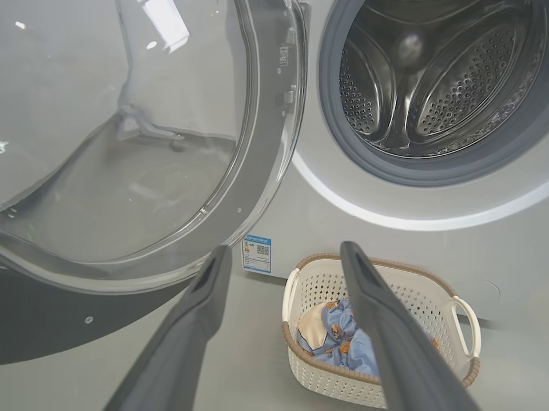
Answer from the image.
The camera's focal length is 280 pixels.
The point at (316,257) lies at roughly 52.2 cm from the camera.
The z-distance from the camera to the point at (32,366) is 46.3 cm.
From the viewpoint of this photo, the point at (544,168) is 38.4 cm away.
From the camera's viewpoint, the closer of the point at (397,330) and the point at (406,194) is the point at (397,330).
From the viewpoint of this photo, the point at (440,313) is 47.4 cm away.
